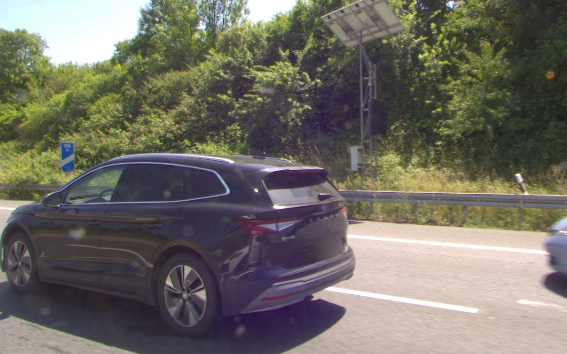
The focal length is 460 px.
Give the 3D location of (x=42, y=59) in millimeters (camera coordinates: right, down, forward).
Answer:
(-23006, -10881, 45411)

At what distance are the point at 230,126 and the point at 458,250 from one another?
15347 mm

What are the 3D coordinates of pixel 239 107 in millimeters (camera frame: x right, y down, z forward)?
(-2084, -3211, 22351)

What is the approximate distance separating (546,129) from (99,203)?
14662 millimetres

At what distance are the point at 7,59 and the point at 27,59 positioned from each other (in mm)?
1700

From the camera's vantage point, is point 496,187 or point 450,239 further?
point 496,187

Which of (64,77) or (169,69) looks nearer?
(169,69)

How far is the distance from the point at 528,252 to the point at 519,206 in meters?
3.48

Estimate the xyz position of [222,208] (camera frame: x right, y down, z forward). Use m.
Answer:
(-0.51, 0.25, 4.00)

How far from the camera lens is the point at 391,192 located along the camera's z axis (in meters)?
13.4

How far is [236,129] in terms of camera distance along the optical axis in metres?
21.4

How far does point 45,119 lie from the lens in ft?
111

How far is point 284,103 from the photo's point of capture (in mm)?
20384

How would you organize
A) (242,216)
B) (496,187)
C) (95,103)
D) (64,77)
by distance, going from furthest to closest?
(64,77) > (95,103) > (496,187) > (242,216)

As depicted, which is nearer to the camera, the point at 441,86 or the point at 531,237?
the point at 531,237

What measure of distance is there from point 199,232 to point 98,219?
1381 mm

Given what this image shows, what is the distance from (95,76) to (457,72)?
2734 centimetres

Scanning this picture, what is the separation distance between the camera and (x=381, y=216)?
1289 cm

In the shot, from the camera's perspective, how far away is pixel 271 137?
20424 millimetres

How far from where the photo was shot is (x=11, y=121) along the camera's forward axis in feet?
122

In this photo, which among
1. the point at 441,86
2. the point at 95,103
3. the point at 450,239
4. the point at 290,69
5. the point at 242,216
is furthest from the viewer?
the point at 95,103

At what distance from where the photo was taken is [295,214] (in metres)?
3.88

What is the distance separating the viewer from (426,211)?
12280 millimetres
